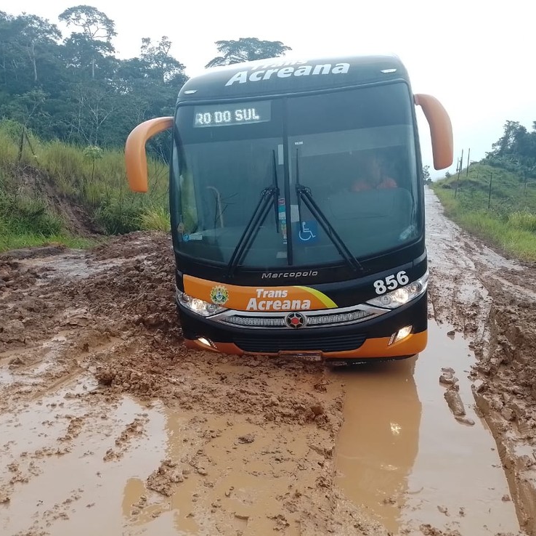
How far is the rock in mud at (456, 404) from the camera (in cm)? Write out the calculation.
Endpoints: (448, 389), (461, 416)
True size ≈ 22.4 cm
Size in pixels = √((461 - 448)² + (416 - 389)²) = 30 px
Focal length ≈ 520 px
Distance from the camera = focal length × true size / size in pixels = 520 × 22.4 / 30 = 388.3 cm
